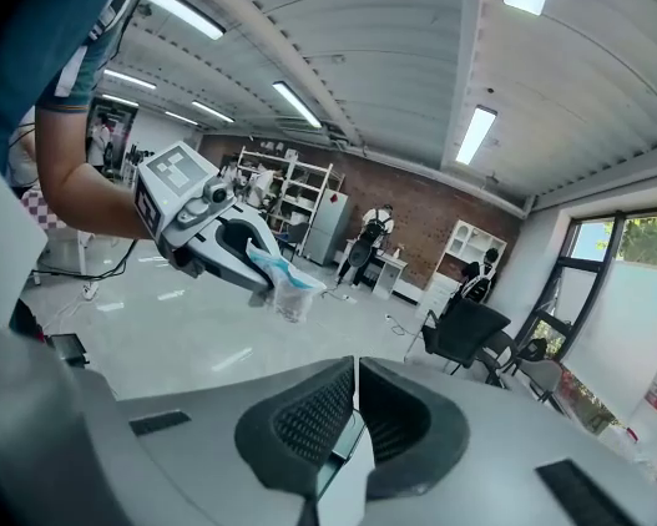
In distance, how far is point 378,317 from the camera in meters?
2.793

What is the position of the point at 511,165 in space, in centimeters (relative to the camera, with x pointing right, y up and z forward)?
(288.7, 161.3, 198.4)

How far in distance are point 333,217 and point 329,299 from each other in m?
1.852

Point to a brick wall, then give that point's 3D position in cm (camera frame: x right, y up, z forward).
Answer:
(423, 223), at (202.3, 85.7, 369.1)

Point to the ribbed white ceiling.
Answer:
(364, 43)

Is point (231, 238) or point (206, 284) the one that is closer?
point (231, 238)

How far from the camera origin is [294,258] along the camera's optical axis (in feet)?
13.511

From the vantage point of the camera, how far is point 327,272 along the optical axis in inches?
157.37

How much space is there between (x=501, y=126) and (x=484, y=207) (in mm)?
2066

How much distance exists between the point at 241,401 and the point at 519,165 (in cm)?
381.3

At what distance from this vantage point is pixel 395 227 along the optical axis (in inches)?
155.73

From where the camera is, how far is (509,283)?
2.681 m

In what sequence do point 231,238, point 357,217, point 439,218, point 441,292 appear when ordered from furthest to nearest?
point 357,217 > point 439,218 > point 441,292 > point 231,238

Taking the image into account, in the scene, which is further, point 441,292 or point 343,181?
point 343,181

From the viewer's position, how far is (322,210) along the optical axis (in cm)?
400.1

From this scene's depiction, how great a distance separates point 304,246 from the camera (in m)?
4.314

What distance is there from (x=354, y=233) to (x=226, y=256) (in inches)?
168.36

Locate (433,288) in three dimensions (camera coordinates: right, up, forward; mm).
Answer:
(1938, -485, 3163)

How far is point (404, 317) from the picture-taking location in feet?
10.015
